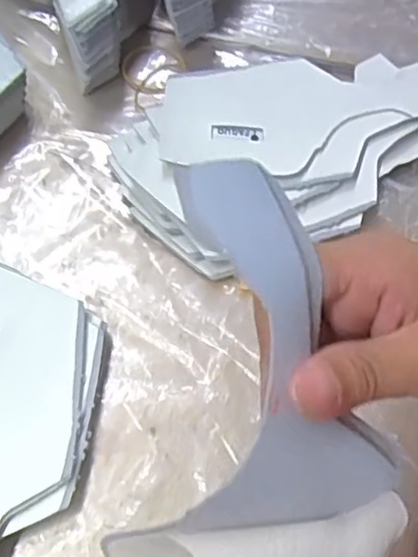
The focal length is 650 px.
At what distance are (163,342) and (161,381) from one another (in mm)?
25

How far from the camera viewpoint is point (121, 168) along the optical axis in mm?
432

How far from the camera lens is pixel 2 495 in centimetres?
32.3

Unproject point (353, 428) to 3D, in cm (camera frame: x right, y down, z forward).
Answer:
(4.9, 5.1, 22.3)

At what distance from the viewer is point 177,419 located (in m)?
0.36

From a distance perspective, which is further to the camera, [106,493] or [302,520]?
[106,493]

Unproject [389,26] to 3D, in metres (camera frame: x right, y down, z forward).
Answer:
(0.139, -0.196, 0.514)

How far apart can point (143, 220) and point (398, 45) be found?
9.72 inches

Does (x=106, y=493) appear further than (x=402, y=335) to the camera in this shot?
Yes

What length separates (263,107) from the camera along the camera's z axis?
1.458 ft

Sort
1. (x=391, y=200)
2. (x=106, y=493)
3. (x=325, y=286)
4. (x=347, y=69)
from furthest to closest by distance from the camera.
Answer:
(x=347, y=69) → (x=391, y=200) → (x=106, y=493) → (x=325, y=286)

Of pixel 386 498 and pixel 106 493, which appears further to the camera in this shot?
pixel 106 493

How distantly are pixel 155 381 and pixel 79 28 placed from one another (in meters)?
0.24

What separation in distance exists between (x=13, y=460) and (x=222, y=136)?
9.56 inches

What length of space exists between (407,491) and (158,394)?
145mm

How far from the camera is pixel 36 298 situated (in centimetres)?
37.2

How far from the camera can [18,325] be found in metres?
0.36

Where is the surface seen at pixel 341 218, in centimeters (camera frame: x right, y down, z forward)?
(8.4, -3.8, 41.7)

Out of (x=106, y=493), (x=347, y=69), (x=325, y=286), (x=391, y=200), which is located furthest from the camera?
(x=347, y=69)

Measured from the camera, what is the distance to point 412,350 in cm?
20.8

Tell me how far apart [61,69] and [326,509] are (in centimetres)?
38.8

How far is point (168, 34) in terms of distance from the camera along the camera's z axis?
51.2cm

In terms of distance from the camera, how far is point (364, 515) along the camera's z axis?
0.22 metres
